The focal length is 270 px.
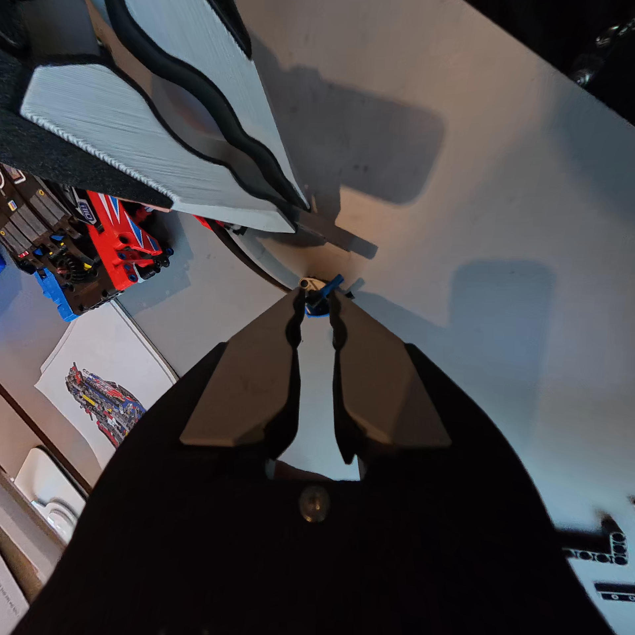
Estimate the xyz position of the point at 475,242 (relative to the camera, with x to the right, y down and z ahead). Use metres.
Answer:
(0.089, -0.042, 0.150)

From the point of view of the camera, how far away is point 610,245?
132 mm

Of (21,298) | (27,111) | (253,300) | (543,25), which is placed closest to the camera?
(27,111)

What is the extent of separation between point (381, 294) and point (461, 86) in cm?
11.5

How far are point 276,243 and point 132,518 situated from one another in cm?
16.7

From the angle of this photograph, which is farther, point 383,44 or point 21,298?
point 21,298

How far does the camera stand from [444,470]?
5.9cm

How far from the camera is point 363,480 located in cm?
5.6

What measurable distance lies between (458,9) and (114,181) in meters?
0.18

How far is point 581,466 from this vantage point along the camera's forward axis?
15.8 centimetres

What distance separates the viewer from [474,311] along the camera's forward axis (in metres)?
0.16

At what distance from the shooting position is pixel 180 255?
0.22 m

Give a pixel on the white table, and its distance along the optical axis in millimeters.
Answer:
(498, 178), 140 millimeters

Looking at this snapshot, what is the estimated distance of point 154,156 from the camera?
90 mm

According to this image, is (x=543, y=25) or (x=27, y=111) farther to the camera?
(x=543, y=25)

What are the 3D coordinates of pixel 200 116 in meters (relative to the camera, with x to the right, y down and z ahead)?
(-0.070, -0.121, 0.160)

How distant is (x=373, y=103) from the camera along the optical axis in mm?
151

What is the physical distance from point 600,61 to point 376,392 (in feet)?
0.60
